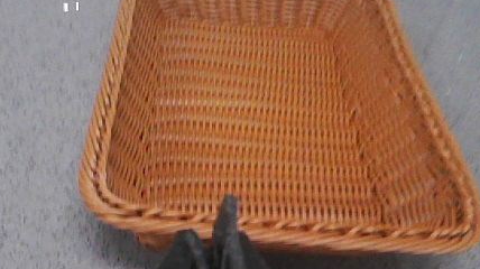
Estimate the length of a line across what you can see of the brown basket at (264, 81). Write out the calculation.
Actual span ≈ 24.1 cm
Edges: (97, 97), (436, 106)
Apparent span = √((436 − 97)² + (106 − 97)²) = 339 px
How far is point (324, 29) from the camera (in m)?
0.559
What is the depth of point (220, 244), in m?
0.112
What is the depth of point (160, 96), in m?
0.456
